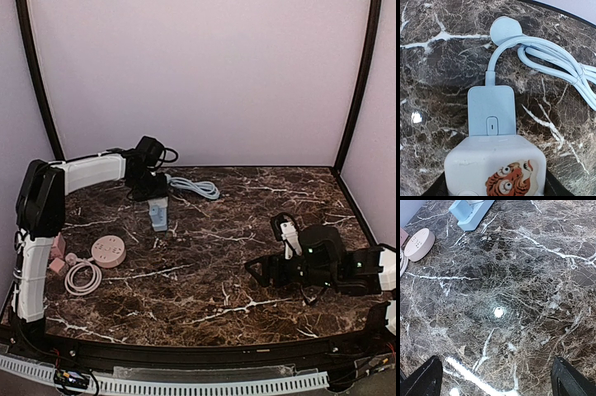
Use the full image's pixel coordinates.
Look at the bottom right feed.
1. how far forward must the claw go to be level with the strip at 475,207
0.336m
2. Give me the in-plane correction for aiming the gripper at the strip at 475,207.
0.052m to the left; 0.102m up
